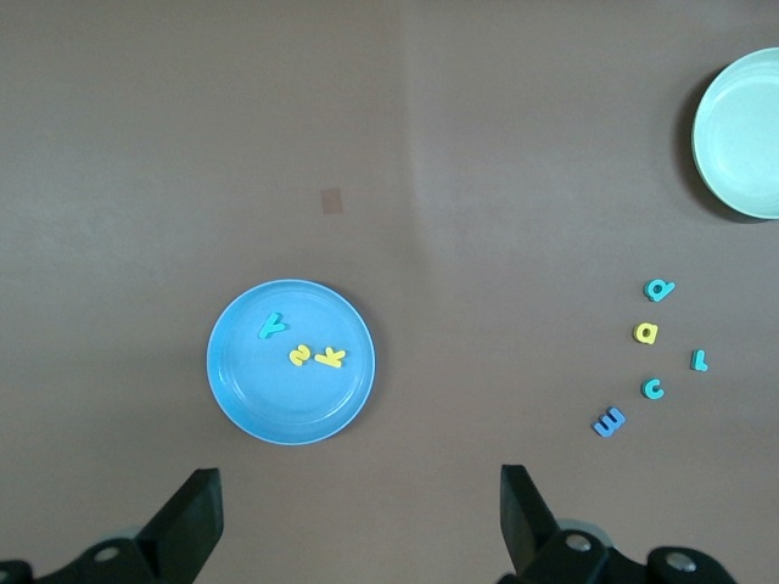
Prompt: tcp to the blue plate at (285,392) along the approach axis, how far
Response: 16.0 inches

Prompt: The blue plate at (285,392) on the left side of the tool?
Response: yes

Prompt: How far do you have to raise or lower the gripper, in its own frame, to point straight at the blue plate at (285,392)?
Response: 3.5 inches down

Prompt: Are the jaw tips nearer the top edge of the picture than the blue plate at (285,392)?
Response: no

